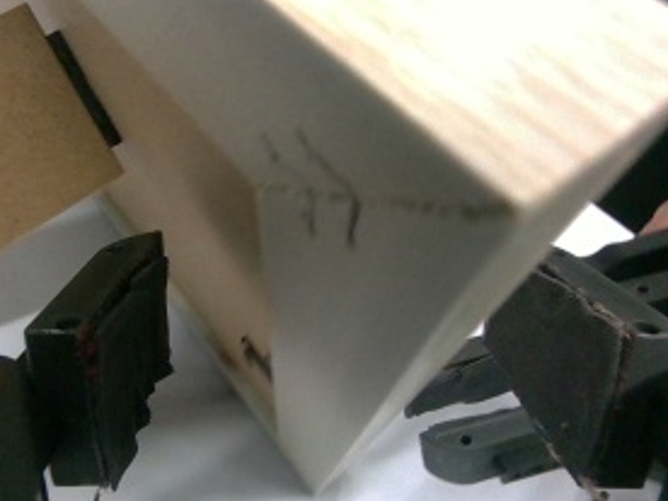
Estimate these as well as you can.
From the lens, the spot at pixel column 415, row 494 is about 22 centimetres away.
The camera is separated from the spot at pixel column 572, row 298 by 8 centimetres.
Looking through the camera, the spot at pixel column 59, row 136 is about 12 centimetres away.
